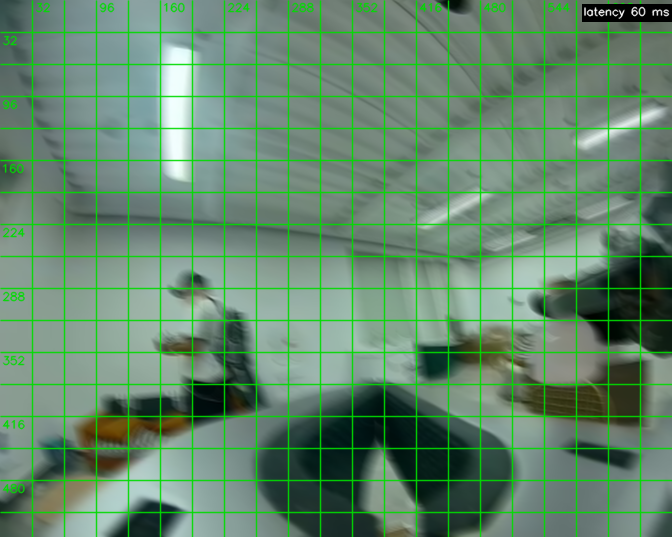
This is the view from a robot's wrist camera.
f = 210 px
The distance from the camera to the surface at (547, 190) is 256 cm.
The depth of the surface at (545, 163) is 198 cm.
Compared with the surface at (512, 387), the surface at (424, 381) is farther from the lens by 192 cm.
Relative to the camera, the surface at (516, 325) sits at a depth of 436 cm.
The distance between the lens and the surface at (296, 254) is 328 cm.
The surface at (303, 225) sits 326 cm from the camera.
